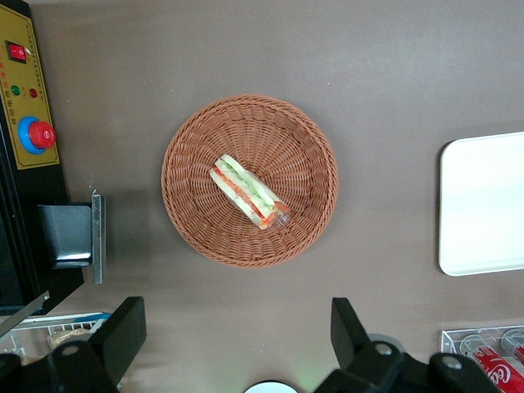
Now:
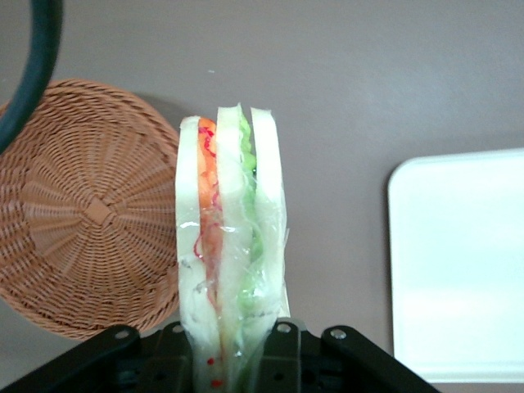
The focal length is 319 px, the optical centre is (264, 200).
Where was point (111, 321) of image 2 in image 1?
[266, 253]
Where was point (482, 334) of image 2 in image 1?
[491, 244]
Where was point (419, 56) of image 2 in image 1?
[464, 73]
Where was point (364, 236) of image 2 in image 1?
[424, 189]
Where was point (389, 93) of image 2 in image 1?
[444, 98]
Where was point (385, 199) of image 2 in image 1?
[438, 165]
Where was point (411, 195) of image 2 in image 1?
[454, 162]
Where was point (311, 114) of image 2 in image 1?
[394, 112]
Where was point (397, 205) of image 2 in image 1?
[446, 168]
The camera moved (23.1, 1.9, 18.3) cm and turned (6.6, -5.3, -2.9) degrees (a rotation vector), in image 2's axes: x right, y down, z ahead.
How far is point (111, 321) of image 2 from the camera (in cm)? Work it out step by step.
Same point in image 1: (266, 253)
Lens distortion: small
With the camera's turn undone = (266, 253) rotated by (-6.6, 5.3, 2.9) degrees = (292, 293)
Shift in x = 292 - 111 = 181 px
Pixels from centre = 292 - 264 = 28 px
Depth = (focal length * move right - pixels from centre * move ahead) / shift = (319 * 23.1 - 28 * 18.3) / 181 = (7368.9 - 512.4) / 181 = 6856.5 / 181 = 37.9 cm
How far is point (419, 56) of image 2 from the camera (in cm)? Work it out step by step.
Same point in image 1: (464, 73)
Lens distortion: small
With the camera's turn undone = (464, 73) rotated by (-6.6, 5.3, 2.9) degrees = (505, 118)
Shift in x = 505 - 419 = 86 px
Pixels from centre = 505 - 264 = 241 px
Depth = (focal length * move right - pixels from centre * move ahead) / shift = (319 * 23.1 - 241 * 18.3) / 86 = (7368.9 - 4410.3) / 86 = 2958.6 / 86 = 34.4 cm
